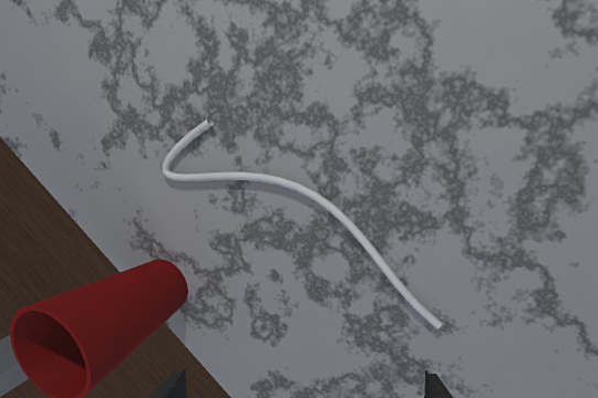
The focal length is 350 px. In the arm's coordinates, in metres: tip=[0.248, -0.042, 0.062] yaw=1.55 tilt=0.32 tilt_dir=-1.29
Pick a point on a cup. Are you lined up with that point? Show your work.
Cup: at (95, 327)
Going straight down, the gripper lands at: (367, 266)
Gap right in the picture ≈ -0.145 m
Gap up in the picture ≈ -0.024 m
Picture right, in the arm's axes = (cos(yaw), sin(yaw)) = (cos(1.55), sin(1.55)) = (0.021, 1.000)
Picture up, in the arm's axes = (-sin(yaw), cos(yaw)) = (-1.000, 0.021)
Move = gap right · picture right + gap up · picture up = -0.145 · (0.021, 1.000) + (-0.024) · (-1.000, 0.021) = (0.021, -0.146) m
Target = tip + move = (0.248, -0.042) + (0.021, -0.146) = (0.269, -0.188) m
Length of the move = √(0.021² + (-0.146)²) = 0.148 m
Lined up (within 0.02 m)? 0.148 ≥ 0.02, so no
